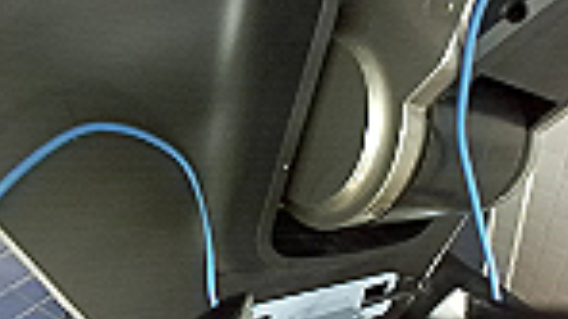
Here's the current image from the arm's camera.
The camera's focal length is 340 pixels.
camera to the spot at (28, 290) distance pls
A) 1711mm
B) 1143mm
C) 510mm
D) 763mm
C

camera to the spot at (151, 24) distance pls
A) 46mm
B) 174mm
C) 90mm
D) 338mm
B

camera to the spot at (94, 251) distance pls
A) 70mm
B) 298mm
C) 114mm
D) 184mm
D

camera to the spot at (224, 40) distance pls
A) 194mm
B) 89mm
A

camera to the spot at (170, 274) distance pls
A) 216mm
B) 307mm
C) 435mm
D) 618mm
A

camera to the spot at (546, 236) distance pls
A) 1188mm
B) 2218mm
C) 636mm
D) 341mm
A

